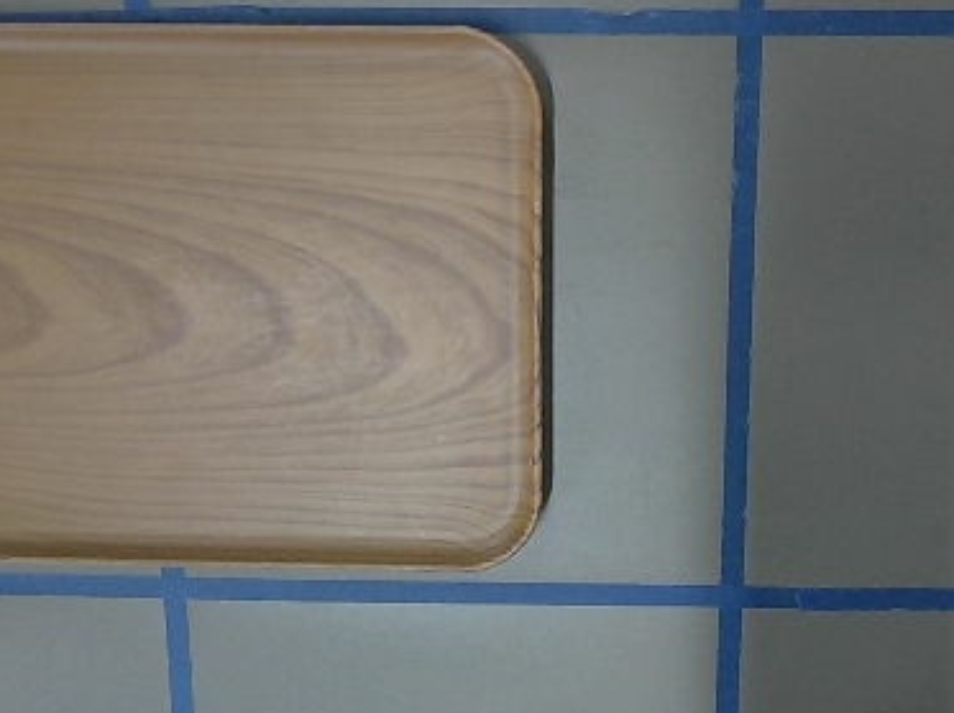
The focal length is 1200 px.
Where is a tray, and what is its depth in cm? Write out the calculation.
Location: (157, 292)
Endpoints: (163, 558), (168, 27)
Apparent size = sqrt((168 - 163)**2 + (558 - 27)**2) = 531 px
True size ~ 22.2 cm
Distance = focal length * true size / apparent size = 1200 * 22.2 / 531 = 50.2 cm
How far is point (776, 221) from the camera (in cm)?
48.0
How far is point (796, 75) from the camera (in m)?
0.468
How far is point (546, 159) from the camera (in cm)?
47.6
